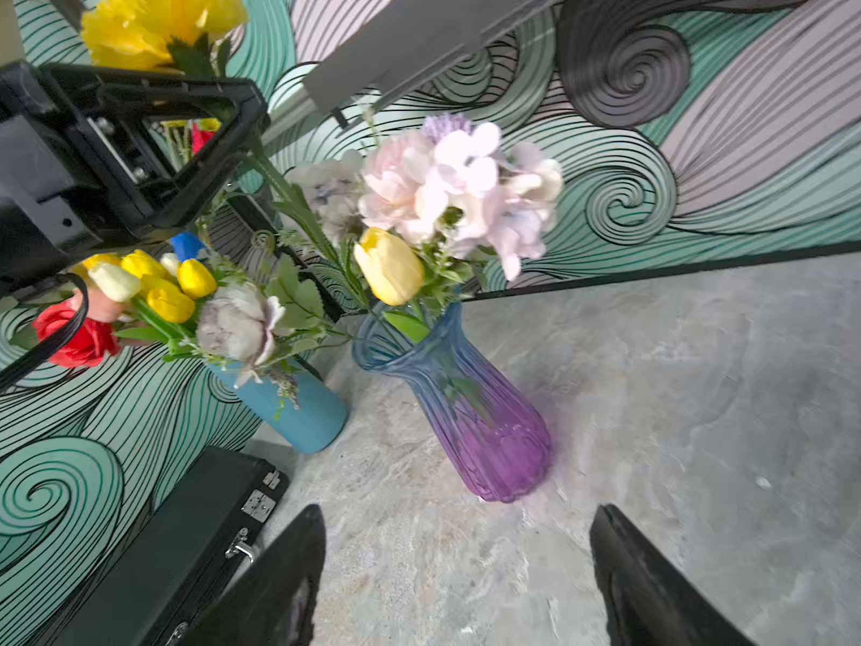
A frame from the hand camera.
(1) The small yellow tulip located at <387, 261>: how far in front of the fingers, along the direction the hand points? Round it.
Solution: Roughly 5 inches ahead of the tips.
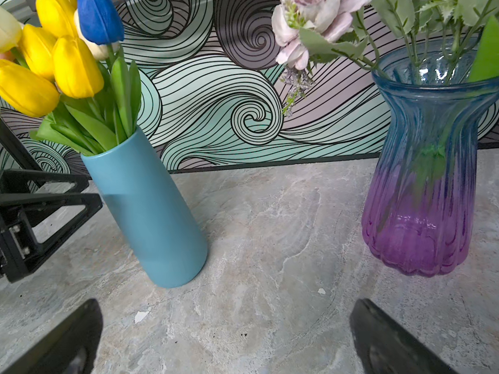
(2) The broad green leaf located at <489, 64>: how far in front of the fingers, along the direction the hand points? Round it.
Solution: Roughly 5 inches ahead of the tips.
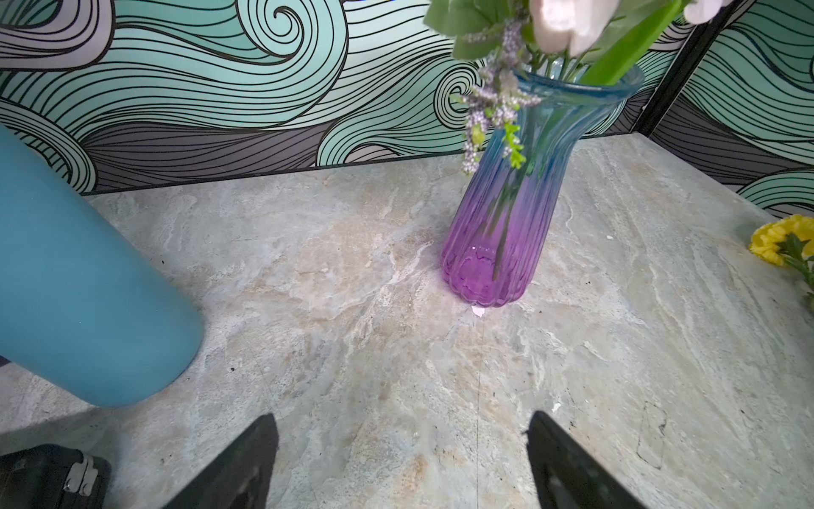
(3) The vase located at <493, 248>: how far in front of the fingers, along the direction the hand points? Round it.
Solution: Roughly 7 inches ahead of the tips.
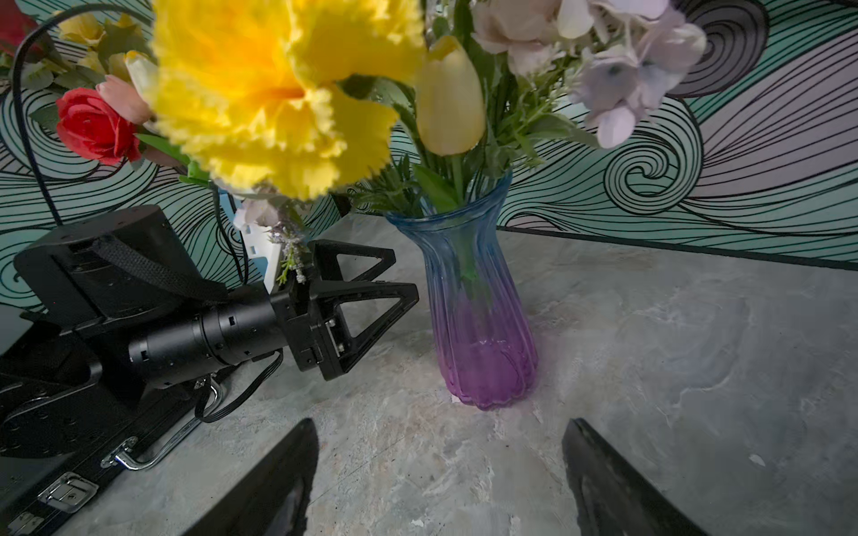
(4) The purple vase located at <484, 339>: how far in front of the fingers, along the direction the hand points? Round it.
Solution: Roughly 6 inches ahead of the tips.
